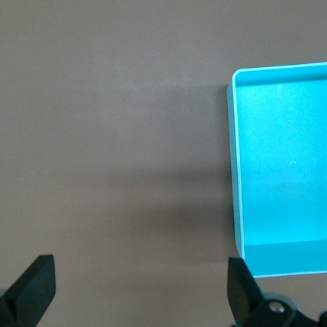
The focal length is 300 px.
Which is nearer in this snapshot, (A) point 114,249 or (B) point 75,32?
(B) point 75,32

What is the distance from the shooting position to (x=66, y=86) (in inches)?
21.03

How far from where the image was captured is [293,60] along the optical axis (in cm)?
51.2

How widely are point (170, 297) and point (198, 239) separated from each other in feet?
0.428

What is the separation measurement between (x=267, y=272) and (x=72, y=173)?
38.0 cm

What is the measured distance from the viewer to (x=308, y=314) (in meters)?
0.572

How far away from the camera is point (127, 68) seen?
0.526 meters

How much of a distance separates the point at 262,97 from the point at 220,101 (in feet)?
0.242

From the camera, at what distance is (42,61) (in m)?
0.530

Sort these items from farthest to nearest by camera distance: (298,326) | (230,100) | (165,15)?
(165,15) → (230,100) → (298,326)

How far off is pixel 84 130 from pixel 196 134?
0.206 metres

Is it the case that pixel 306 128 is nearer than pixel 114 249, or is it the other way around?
pixel 306 128

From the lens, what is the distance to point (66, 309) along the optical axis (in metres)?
0.595

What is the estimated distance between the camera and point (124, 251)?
572 mm

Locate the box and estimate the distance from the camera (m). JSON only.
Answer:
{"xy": [295, 164], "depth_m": 0.534}

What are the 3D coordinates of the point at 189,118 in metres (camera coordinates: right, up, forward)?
(0.047, 0.081, 0.533)

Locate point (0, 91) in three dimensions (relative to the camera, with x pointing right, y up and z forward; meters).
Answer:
(-0.302, 0.133, 0.540)

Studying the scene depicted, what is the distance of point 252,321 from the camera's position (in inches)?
3.92
